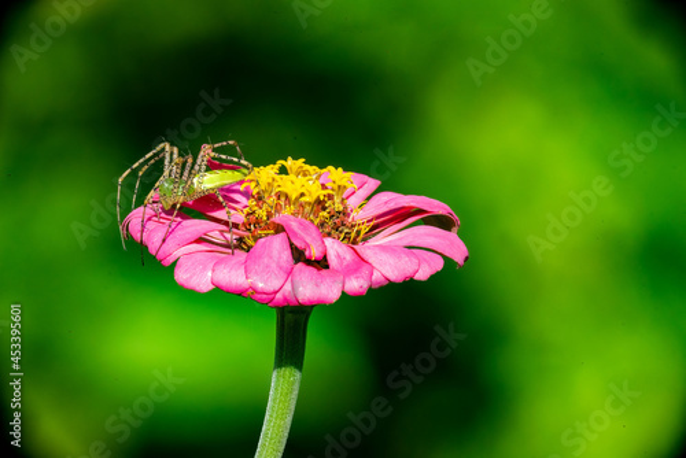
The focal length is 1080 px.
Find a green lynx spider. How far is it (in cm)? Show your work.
Position in the image: (184, 181)
Edge pixels: (117, 205), (244, 159)
Apparent span = sqrt((244 - 117)^2 + (205 - 159)^2) = 135 px
Real span ≈ 2.5 cm
Distance from the camera = focal length * real span / apparent span = 1080 * 2.5 / 135 = 20.0 cm
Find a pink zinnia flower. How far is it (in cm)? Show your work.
Position in the image: (301, 237)
Edge pixels: (133, 237), (454, 235)
Apparent span = sqrt((454 - 133)^2 + (237 - 235)^2) = 321 px
Real span ≈ 5.6 cm
Distance from the camera = focal length * real span / apparent span = 1080 * 5.6 / 321 = 18.8 cm
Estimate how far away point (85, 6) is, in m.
0.283
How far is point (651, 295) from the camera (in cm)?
28.3
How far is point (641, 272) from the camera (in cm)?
28.2
